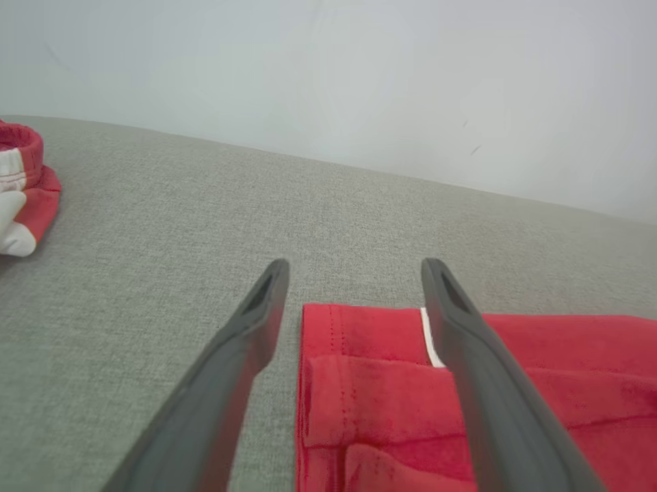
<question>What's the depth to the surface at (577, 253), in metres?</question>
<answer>0.280 m</answer>
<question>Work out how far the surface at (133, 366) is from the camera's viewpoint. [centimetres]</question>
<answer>13.8 cm</answer>
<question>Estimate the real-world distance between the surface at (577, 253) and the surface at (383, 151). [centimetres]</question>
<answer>30.0 cm</answer>
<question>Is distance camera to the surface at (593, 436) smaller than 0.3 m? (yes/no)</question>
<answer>yes</answer>
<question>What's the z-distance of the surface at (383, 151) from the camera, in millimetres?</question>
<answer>499 mm</answer>
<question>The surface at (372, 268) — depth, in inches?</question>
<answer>8.2 in</answer>
